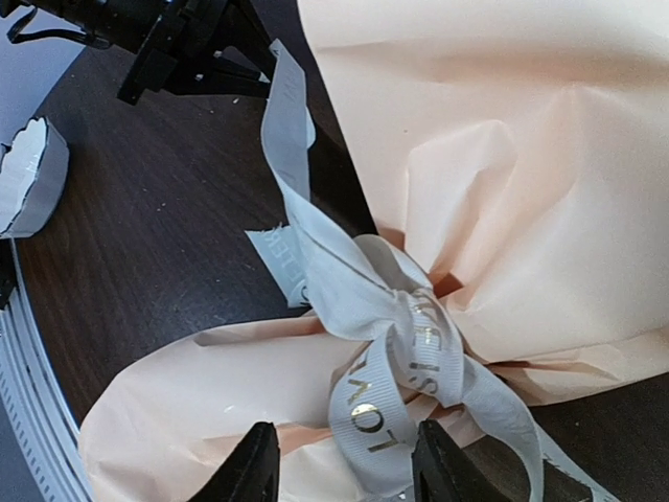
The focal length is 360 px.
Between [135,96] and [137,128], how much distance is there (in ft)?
0.455

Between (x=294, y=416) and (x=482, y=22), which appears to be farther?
(x=294, y=416)

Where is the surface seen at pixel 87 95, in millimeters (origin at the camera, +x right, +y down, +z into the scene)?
(-301, -183, 321)

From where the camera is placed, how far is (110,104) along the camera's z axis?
11.72 inches

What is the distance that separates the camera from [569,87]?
0.228 ft

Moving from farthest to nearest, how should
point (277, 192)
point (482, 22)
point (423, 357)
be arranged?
point (277, 192), point (423, 357), point (482, 22)

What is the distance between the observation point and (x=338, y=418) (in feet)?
0.323

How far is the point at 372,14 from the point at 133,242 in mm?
236

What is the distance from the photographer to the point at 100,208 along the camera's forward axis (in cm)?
25.9

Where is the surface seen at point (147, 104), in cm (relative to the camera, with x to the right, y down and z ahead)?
(-17.7, -13.3, 27.5)

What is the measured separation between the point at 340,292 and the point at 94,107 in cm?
37.9

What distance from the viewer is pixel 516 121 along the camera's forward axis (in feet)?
0.282

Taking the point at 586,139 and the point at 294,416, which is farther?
the point at 294,416

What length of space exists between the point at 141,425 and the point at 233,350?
6.0 centimetres

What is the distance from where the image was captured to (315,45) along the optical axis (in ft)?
0.310

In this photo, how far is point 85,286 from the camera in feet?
0.803

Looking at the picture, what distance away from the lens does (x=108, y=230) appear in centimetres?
25.0

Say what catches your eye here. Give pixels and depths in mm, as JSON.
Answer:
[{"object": "ribbon", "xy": [401, 345], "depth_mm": 98}]
